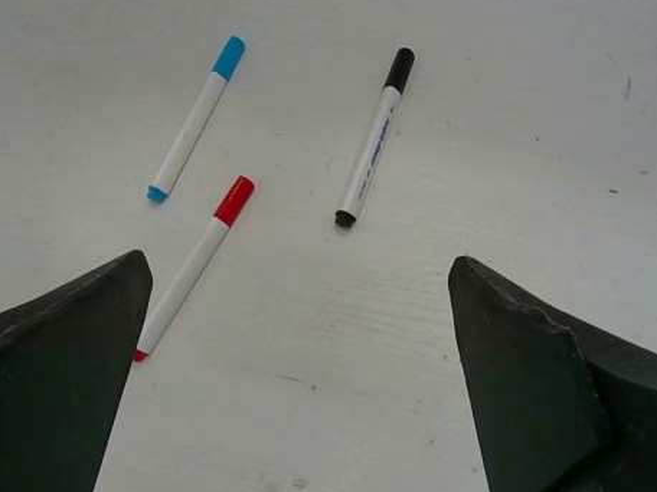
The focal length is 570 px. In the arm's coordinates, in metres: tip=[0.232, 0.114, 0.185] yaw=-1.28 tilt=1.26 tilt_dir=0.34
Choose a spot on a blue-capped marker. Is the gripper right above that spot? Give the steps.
Blue-capped marker: pixel (159, 190)
Going straight down, the gripper lands at: (354, 352)
Error right in the picture: about -0.118 m
Error up in the picture: about 0.096 m
Picture right, in the arm's axes = (cos(yaw), sin(yaw)) = (cos(-1.28), sin(-1.28)) = (0.287, -0.958)
Picture up, in the arm's axes = (-sin(yaw), cos(yaw)) = (0.958, 0.287)
Move = error right * picture right + error up * picture up = -0.118 * (0.287, -0.958) + 0.096 * (0.958, 0.287) = (0.058, 0.141) m
New position = tip + move = (0.232, 0.114) + (0.058, 0.141) = (0.290, 0.255) m
Distance to move = sqrt(0.058^2 + 0.141^2) = 0.152 m
Lined up (within 0.02 m)? 0.152 >= 0.02, so no
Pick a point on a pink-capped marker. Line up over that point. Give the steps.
Pink-capped marker: pixel (226, 213)
Going straight down, the gripper lands at: (354, 352)
Error right in the picture: about -0.074 m
Error up in the picture: about 0.080 m
Picture right, in the arm's axes = (cos(yaw), sin(yaw)) = (cos(-1.28), sin(-1.28)) = (0.287, -0.958)
Picture up, in the arm's axes = (-sin(yaw), cos(yaw)) = (0.958, 0.287)
Move = error right * picture right + error up * picture up = -0.074 * (0.287, -0.958) + 0.080 * (0.958, 0.287) = (0.055, 0.094) m
New position = tip + move = (0.232, 0.114) + (0.055, 0.094) = (0.287, 0.208) m
Distance to move = sqrt(0.055^2 + 0.094^2) = 0.109 m
Lined up already (within 0.02 m)? 0.109 >= 0.02, so no
